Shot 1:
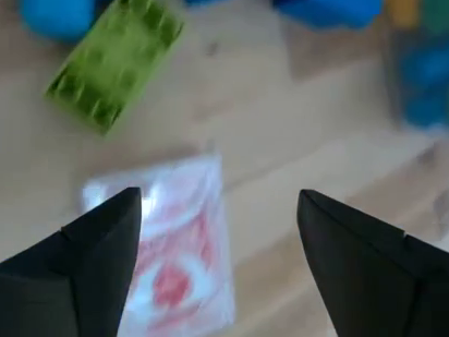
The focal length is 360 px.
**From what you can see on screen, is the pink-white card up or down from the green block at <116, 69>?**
Down

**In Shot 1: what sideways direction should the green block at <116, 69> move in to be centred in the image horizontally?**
Right

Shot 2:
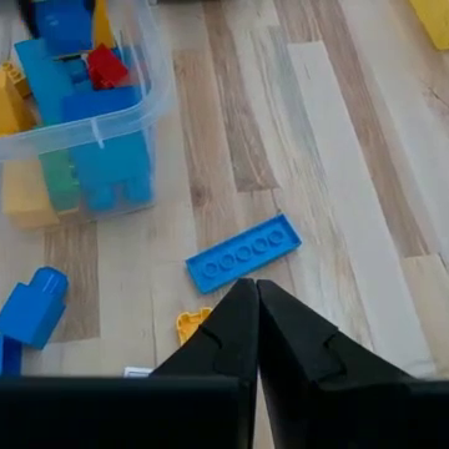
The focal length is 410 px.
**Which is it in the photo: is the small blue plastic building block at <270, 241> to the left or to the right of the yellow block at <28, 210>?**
Right

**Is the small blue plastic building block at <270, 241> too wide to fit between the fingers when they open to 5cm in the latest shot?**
No

